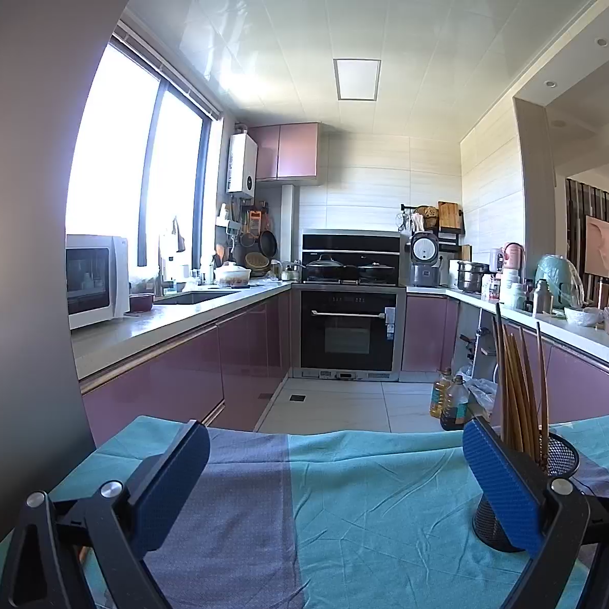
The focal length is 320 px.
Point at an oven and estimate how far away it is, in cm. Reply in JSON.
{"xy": [350, 333], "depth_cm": 256.9}
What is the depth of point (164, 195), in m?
1.726
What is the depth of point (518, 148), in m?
1.543
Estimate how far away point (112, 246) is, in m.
0.717
